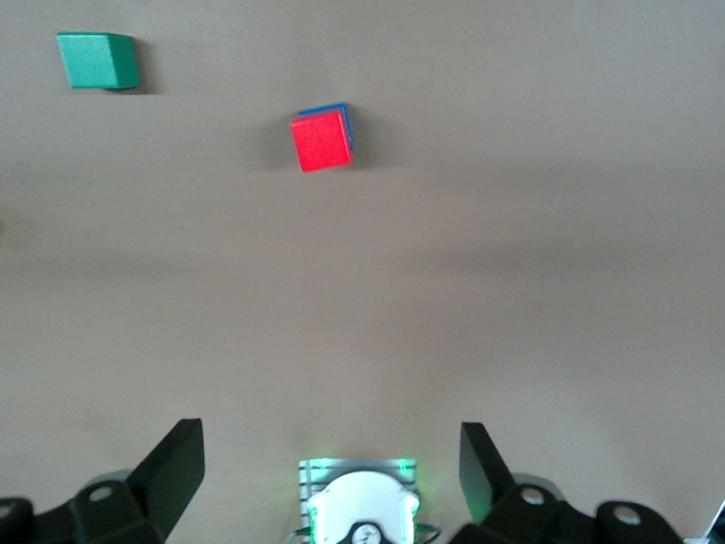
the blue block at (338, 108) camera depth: 45.9 cm
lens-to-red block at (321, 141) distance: 42.8 cm
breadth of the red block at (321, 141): 4.9 cm
